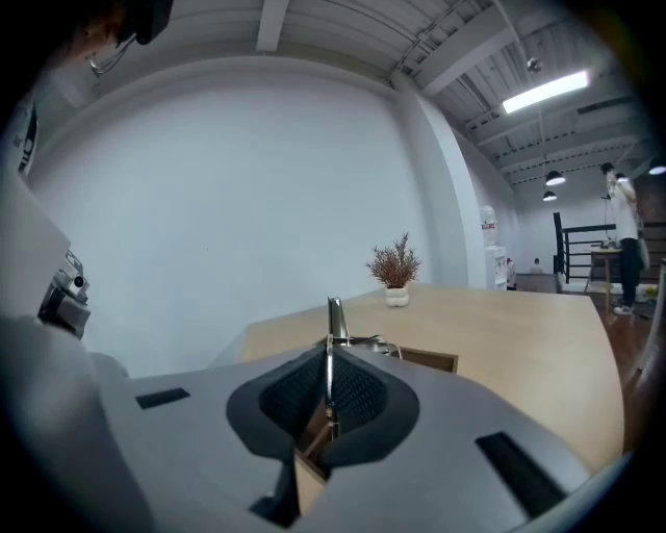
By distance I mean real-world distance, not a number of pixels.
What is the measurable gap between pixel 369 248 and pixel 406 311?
489mm

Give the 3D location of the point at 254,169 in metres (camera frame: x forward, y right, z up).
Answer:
(0.686, -0.397, 0.512)

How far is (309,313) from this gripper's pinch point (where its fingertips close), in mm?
627

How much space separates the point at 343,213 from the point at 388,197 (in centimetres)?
39.0

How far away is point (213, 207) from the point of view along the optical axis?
0.62 meters

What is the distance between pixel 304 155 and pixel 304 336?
3.013 ft

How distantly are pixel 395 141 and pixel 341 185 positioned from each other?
0.78 metres

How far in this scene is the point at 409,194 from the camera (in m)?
1.07

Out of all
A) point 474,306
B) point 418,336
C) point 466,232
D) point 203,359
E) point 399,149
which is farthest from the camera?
point 399,149

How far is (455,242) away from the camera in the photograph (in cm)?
102.2

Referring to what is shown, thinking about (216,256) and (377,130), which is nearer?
(216,256)

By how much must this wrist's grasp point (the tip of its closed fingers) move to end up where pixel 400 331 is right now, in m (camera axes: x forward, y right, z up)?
(0.298, 0.199, -0.124)

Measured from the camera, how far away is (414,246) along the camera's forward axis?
3.529ft

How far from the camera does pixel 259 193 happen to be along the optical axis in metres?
0.70

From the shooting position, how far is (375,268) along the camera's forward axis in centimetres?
60.8

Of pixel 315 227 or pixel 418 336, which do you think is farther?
pixel 315 227

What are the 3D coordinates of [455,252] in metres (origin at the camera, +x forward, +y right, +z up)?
(1.034, 0.956, 0.124)

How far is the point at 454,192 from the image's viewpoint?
944mm

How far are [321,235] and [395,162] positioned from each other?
2.887 feet

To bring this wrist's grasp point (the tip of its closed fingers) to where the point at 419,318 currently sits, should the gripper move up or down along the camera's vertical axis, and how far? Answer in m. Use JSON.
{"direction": "down", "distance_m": 0.105}

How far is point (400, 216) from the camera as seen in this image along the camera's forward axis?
1029 millimetres

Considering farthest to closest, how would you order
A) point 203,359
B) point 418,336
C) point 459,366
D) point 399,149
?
point 399,149, point 203,359, point 418,336, point 459,366

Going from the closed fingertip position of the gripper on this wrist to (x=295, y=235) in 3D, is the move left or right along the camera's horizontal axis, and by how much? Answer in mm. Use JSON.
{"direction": "left", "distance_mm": 176}

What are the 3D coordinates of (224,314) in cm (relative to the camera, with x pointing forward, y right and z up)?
(63.9, -50.2, -21.7)

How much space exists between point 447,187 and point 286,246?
49.29 inches

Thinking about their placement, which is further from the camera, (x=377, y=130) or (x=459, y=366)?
(x=377, y=130)

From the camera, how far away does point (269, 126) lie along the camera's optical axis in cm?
70.0
